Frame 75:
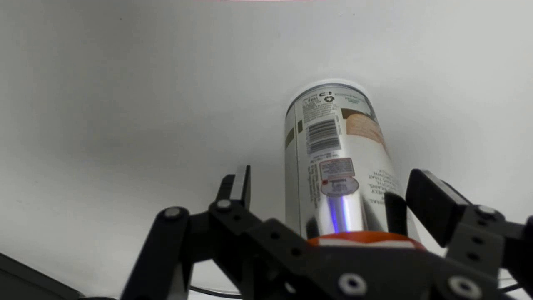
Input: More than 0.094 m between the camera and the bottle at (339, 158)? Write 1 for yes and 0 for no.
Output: 1
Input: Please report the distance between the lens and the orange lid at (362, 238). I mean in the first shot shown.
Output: 0.130 m
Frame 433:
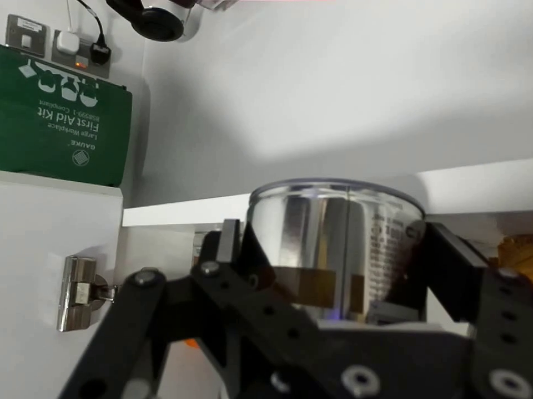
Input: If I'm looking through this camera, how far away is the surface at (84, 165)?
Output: 0.855 m
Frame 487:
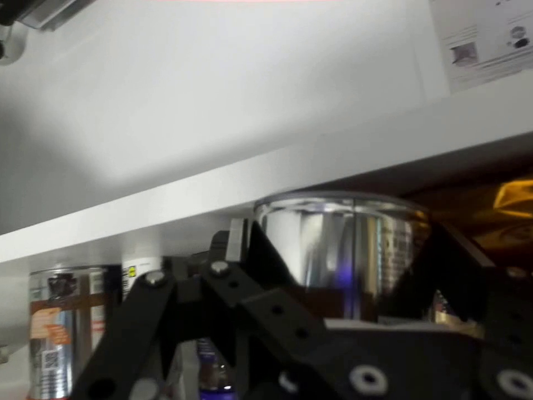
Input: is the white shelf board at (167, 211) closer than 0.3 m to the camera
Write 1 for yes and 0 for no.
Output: 1
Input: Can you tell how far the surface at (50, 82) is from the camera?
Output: 0.708 m
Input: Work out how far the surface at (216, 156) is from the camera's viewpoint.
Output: 0.501 m
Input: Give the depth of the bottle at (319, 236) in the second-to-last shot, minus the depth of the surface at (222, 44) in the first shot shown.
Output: -0.062 m
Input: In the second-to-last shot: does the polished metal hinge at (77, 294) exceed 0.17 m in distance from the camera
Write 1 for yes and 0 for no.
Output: 1
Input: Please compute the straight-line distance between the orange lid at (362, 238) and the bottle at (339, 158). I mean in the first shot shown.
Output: 0.047 m
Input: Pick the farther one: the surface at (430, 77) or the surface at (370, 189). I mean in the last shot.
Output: the surface at (430, 77)
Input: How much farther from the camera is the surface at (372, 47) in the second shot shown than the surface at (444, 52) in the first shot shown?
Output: 0.318 m
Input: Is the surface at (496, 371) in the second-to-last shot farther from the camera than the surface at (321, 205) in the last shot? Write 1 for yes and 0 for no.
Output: 0
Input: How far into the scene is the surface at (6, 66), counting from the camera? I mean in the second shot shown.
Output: 0.759 m
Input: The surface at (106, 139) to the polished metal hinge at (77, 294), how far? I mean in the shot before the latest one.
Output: 0.636 m
